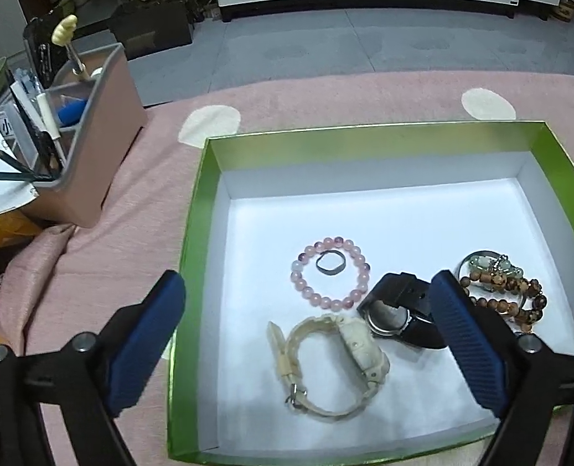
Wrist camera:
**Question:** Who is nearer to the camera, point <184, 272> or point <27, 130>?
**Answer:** point <184, 272>

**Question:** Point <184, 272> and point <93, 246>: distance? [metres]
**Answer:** 0.159

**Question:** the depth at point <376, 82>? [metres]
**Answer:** 0.360

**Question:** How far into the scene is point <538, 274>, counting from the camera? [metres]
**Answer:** 0.219

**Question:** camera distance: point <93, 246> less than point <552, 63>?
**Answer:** Yes.

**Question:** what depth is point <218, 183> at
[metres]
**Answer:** 0.253

